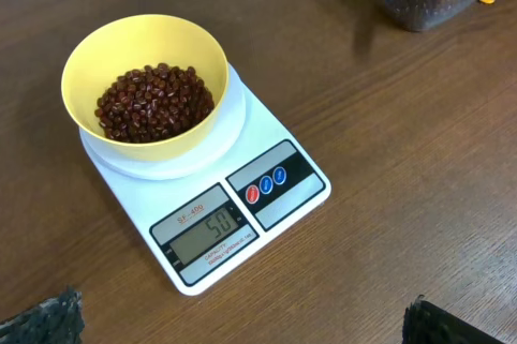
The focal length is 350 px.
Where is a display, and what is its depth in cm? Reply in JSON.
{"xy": [208, 230], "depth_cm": 27.5}
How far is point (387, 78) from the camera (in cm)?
37.1
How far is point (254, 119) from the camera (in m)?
0.313
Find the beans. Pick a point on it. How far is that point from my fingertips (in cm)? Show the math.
Where the fingertips would meet: at (244, 316), depth ≈ 9.5 cm
Beans: at (154, 102), depth ≈ 27.9 cm
Ahead = object depth − fingertip depth = 27.9 − 9.5 = 18.4 cm
Right of the fingertips ≈ -7.4 cm
Down from the fingertips ≈ -10.7 cm
Total distance = √(ahead² + right² + down²) = √(18.4² + (-7.4)² + (-10.7)²) = 22.5 cm
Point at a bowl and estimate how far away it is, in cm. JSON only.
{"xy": [146, 38], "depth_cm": 28.5}
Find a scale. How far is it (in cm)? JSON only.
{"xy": [275, 220], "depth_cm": 28.4}
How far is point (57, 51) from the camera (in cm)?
36.8
